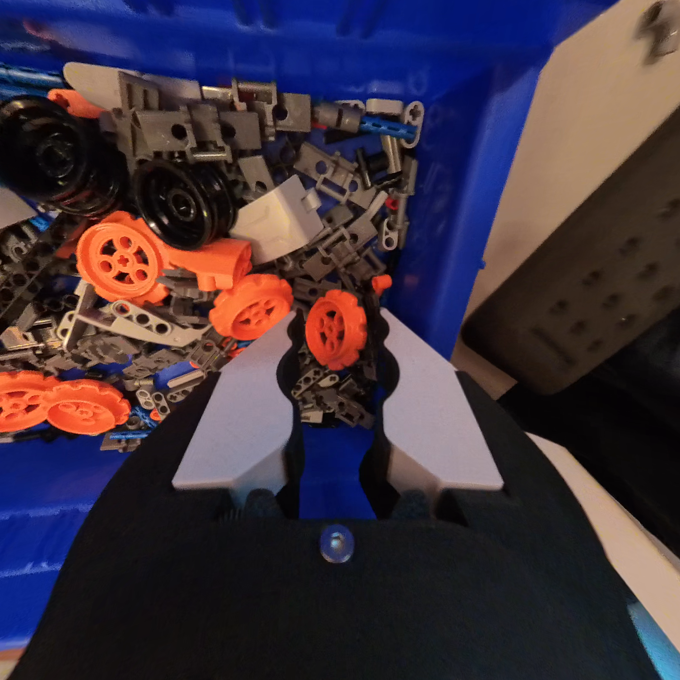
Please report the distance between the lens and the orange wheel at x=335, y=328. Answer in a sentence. The orange wheel at x=335, y=328 has a depth from the camera of 136 mm.
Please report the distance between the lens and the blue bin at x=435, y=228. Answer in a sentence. The blue bin at x=435, y=228 has a depth from the camera of 119 mm.
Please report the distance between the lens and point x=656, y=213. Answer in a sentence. Point x=656, y=213 has a depth from the camera of 146 mm.
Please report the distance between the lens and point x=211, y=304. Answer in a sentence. Point x=211, y=304 has a depth from the camera of 143 mm.
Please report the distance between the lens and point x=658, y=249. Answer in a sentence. Point x=658, y=249 has a depth from the camera of 155 mm.
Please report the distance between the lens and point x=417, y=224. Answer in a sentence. Point x=417, y=224 has a depth from the camera of 131 mm.
